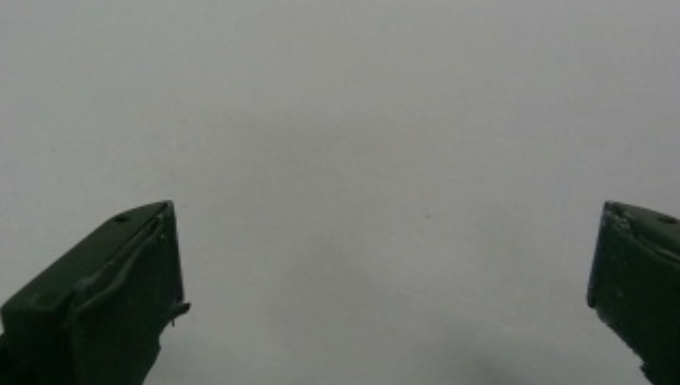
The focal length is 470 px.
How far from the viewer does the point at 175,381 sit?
0.397 feet

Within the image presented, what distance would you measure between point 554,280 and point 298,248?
0.077m

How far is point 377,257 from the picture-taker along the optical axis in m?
0.141

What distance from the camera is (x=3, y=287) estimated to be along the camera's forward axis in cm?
13.4

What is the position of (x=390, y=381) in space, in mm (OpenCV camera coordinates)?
(13, 50, 122)

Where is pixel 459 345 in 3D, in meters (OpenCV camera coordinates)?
(0.033, 0.042, 0.127)

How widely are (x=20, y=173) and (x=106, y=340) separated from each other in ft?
0.385

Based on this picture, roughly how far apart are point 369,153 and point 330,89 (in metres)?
0.033

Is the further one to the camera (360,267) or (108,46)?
(108,46)

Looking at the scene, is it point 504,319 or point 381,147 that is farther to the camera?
point 381,147

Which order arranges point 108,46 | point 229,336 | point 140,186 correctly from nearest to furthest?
point 229,336, point 140,186, point 108,46

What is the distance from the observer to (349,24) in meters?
0.199

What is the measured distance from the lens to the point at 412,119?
170mm

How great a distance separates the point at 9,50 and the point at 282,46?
109 mm

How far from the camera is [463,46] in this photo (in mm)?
193

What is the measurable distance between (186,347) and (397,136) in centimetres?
9.6

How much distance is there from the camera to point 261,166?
0.158 m

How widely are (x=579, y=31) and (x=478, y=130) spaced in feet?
0.254

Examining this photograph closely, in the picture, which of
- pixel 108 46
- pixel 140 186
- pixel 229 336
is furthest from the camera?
pixel 108 46

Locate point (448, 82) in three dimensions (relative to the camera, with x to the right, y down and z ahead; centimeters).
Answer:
(4.2, -4.2, 18.1)

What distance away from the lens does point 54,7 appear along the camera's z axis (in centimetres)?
20.3

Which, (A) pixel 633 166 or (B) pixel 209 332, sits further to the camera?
(A) pixel 633 166

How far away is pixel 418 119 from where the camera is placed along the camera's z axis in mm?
171
